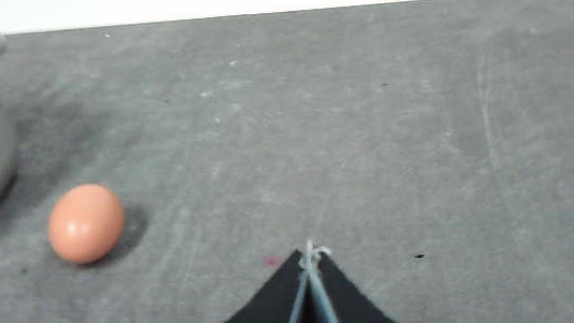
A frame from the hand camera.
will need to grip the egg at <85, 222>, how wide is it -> 0.043m
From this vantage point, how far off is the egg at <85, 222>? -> 0.290m
